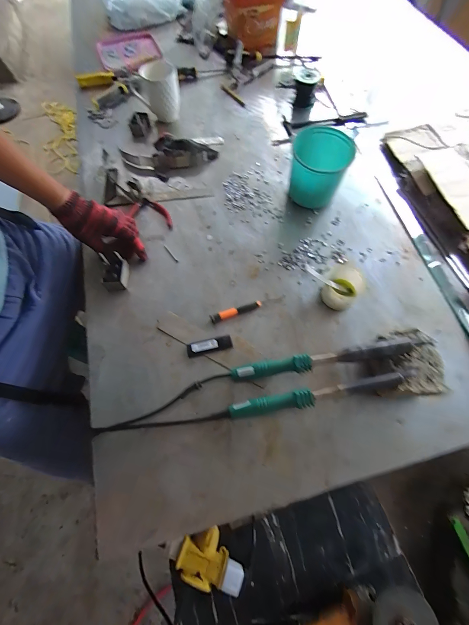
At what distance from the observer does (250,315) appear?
50.1 centimetres

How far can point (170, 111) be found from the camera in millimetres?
700

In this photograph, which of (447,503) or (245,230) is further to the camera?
(447,503)

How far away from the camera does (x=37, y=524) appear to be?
1006mm

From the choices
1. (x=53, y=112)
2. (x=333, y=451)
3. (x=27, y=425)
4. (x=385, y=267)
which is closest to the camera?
(x=333, y=451)

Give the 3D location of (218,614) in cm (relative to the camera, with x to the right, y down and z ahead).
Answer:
(-2.7, 51.9, 46.7)

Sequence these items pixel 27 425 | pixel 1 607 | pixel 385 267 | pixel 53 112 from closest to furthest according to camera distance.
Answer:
pixel 27 425, pixel 385 267, pixel 1 607, pixel 53 112

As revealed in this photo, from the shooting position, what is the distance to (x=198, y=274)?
542 mm

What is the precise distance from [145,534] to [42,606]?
1009 mm

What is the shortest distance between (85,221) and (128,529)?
49.2 centimetres

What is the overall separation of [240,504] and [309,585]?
0.268 meters

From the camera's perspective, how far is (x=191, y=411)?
43.4 cm

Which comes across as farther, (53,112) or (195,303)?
(53,112)

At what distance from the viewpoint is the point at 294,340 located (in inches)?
18.79

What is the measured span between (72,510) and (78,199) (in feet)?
3.773

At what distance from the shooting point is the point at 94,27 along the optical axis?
0.984 m

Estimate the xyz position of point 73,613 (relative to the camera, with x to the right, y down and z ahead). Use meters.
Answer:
(-0.532, 0.996, 0.898)

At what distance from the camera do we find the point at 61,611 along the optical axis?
900mm

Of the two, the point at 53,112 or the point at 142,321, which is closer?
the point at 142,321

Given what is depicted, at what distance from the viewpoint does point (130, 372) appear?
0.460 m

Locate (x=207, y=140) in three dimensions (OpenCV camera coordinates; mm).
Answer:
(-71, -445, 704)

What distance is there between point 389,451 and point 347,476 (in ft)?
0.243

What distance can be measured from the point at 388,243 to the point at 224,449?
51.6 centimetres
